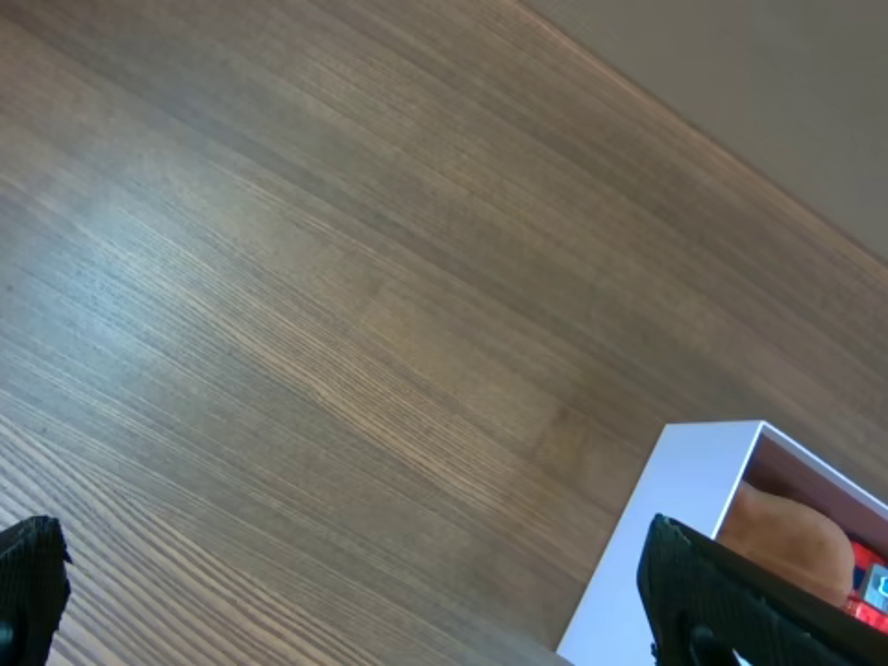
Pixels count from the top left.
The side-to-side move that centers the gripper on the brown plush is 27.2 cm right.
Counting only the direction the gripper points, the brown plush is ahead of the jaw tips by 21.9 cm.
